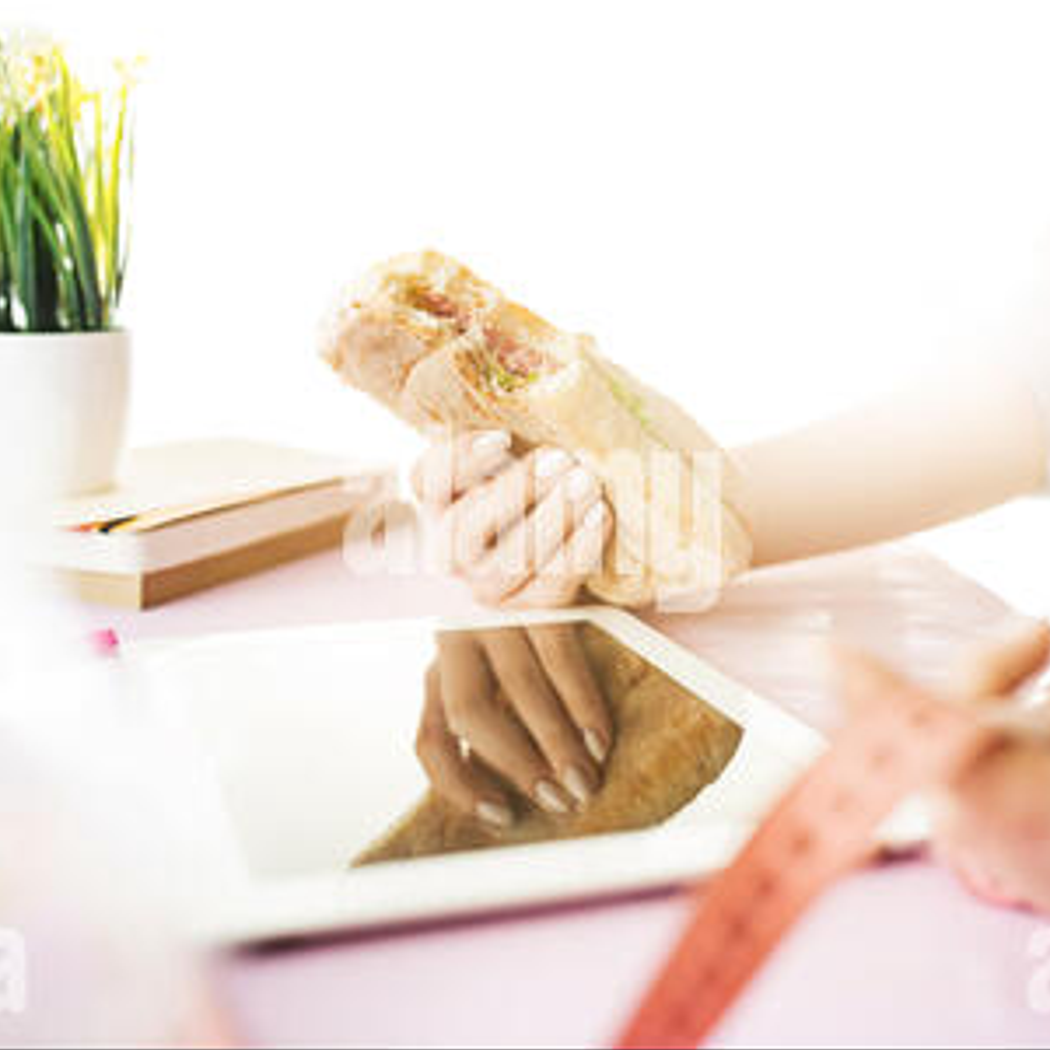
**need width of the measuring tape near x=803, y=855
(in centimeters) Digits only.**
2.3

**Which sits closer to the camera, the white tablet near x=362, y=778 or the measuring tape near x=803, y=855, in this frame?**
measuring tape

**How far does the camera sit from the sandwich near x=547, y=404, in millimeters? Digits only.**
799

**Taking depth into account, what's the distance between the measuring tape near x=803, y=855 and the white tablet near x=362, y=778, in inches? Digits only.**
7.2

